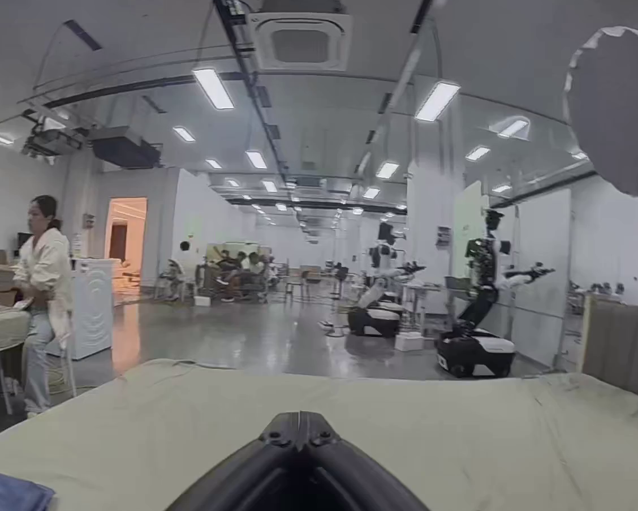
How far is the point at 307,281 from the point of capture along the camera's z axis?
8012mm

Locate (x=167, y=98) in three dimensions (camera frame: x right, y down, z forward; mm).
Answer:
(-3924, -4241, 7298)

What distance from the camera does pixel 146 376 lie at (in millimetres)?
957

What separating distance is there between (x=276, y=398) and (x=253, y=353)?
2.341 meters

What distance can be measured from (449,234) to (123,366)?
6.035 meters

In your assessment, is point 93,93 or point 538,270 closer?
point 538,270

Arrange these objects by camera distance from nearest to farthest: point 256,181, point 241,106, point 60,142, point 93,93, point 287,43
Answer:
1. point 287,43
2. point 93,93
3. point 60,142
4. point 241,106
5. point 256,181

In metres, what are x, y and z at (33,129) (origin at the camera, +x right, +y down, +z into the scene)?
(-6.069, -2.900, 4.763)

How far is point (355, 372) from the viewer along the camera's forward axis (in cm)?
273.3

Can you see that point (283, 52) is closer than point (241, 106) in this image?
Yes

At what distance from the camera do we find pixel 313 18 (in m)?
2.647

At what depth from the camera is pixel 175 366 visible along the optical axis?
1.103 metres

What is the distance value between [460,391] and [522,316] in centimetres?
283.3

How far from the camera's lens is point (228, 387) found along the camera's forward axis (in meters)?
0.979

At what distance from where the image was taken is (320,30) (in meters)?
2.822

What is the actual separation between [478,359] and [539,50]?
19.798 ft

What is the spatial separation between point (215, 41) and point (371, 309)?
565.9 centimetres

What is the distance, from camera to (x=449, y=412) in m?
0.866

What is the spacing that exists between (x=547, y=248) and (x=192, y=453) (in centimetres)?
349.7

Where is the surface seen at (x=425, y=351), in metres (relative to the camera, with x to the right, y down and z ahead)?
(1.251, 1.105, 3.521)

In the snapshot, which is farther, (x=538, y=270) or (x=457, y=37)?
(x=457, y=37)

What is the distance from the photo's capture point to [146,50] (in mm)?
5200

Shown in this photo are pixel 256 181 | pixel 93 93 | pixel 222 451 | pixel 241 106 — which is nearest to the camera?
pixel 222 451
